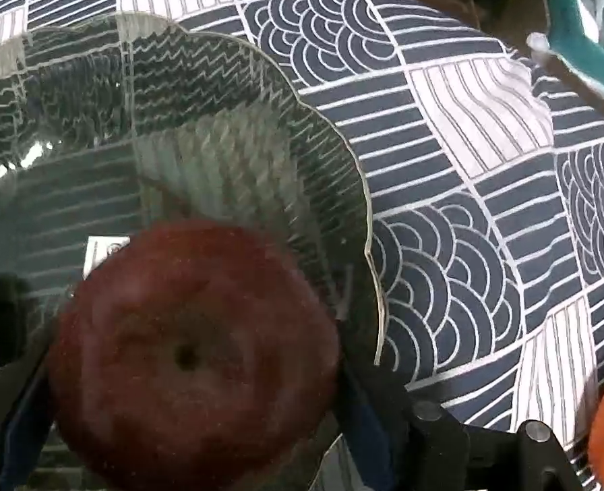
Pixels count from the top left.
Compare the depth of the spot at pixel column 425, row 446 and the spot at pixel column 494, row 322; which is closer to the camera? spot at pixel column 425, row 446
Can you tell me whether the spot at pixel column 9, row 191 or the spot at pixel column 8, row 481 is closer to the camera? spot at pixel column 8, row 481
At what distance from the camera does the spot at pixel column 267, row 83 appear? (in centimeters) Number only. 16.3
